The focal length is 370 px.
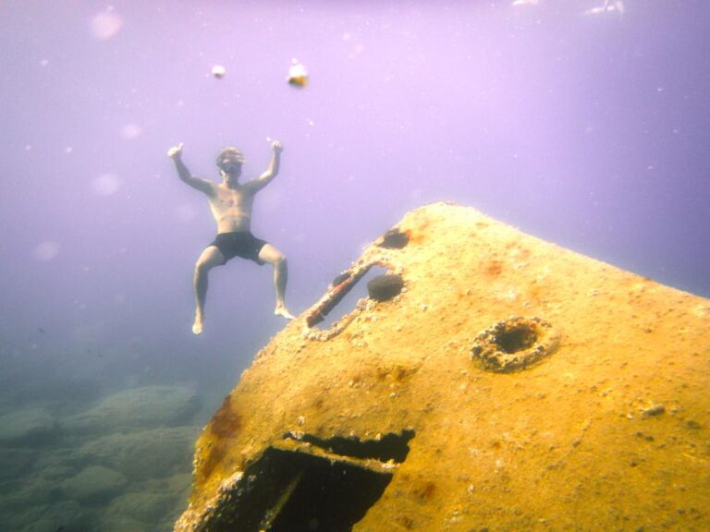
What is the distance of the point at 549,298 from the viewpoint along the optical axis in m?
3.51

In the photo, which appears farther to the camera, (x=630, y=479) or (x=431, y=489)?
(x=431, y=489)

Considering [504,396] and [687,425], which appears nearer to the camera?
[687,425]

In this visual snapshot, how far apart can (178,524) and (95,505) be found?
14045 mm

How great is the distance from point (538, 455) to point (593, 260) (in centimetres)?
242

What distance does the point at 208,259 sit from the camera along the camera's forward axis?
307 inches

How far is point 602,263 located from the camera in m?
3.79

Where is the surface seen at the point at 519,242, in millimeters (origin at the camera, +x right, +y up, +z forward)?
(1882, 270, 4293)

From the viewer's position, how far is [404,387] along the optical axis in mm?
3131

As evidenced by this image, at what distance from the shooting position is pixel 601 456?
2.09 m

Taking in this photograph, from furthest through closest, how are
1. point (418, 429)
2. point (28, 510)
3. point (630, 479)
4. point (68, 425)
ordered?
1. point (68, 425)
2. point (28, 510)
3. point (418, 429)
4. point (630, 479)

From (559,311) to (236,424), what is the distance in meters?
3.31

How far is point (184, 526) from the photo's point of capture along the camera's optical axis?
118 inches

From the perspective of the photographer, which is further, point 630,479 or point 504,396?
point 504,396

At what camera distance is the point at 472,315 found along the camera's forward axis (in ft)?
11.9

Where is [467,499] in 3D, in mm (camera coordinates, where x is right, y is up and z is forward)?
(657, -1366, 2189)

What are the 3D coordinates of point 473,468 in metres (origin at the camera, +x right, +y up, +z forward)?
(0.74, -1.26, 2.33)

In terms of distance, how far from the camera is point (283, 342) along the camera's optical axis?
4652 mm

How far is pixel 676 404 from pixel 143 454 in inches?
759

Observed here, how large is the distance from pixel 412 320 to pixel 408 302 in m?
0.32

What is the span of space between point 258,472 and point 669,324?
3.40 metres

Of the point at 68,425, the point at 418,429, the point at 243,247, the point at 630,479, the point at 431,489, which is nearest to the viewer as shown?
the point at 630,479

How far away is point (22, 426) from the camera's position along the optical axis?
1847 cm
